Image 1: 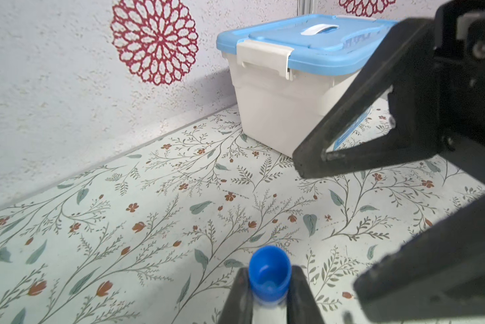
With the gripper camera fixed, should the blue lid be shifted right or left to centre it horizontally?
left

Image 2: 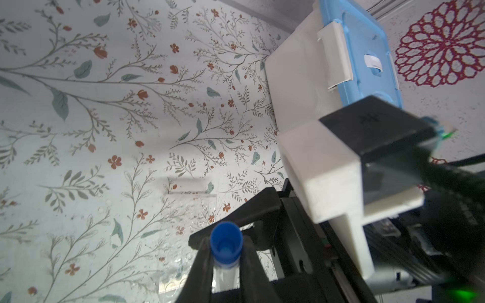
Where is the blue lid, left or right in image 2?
right

